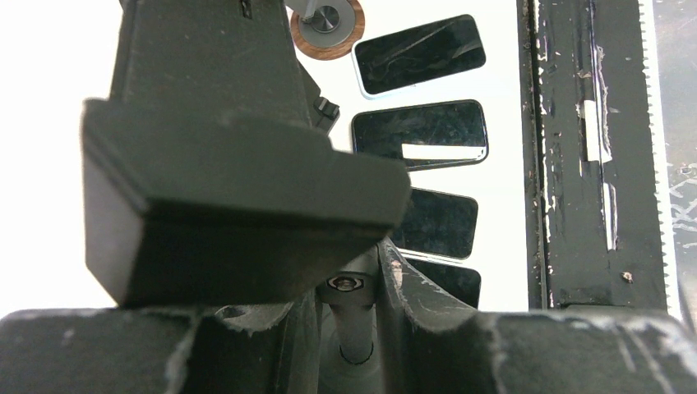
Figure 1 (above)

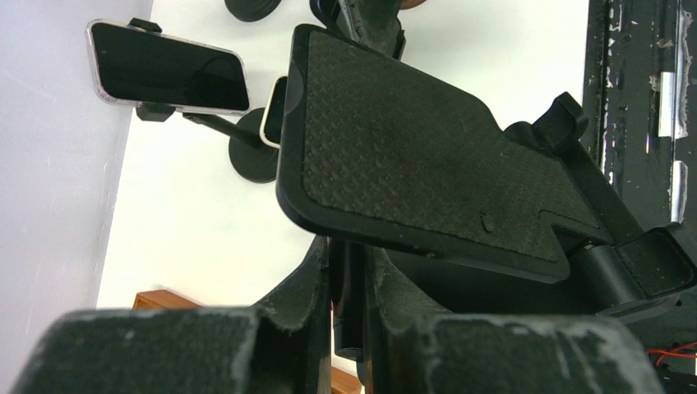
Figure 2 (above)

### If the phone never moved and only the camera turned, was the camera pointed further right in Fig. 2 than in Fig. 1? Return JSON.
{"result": "yes"}

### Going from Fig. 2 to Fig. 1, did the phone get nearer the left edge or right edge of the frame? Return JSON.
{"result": "right edge"}

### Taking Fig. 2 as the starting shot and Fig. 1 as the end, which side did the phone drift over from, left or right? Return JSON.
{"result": "left"}

